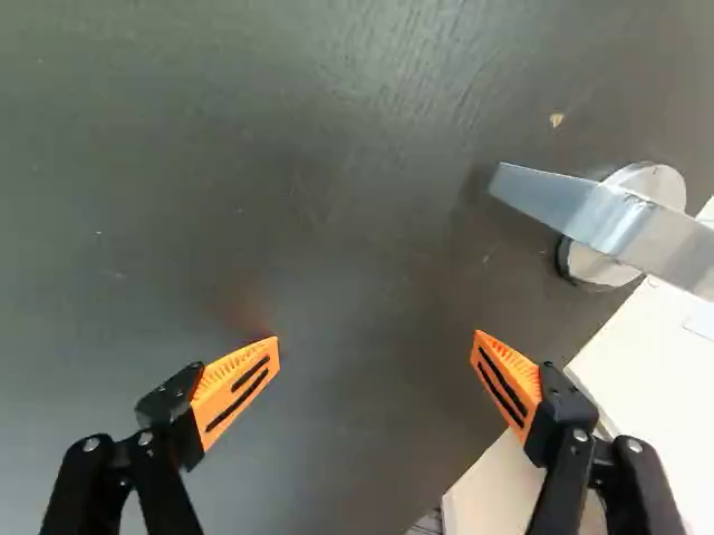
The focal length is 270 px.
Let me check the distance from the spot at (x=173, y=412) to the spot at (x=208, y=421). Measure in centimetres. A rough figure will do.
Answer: 2 centimetres
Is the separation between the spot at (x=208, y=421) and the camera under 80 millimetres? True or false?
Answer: false
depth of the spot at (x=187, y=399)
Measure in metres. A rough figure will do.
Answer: 0.11 metres
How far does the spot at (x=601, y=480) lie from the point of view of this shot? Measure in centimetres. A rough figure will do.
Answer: 10 centimetres
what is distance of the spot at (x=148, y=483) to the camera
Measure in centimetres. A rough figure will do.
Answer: 8 centimetres
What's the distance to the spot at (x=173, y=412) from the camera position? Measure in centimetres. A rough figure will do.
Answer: 10 centimetres
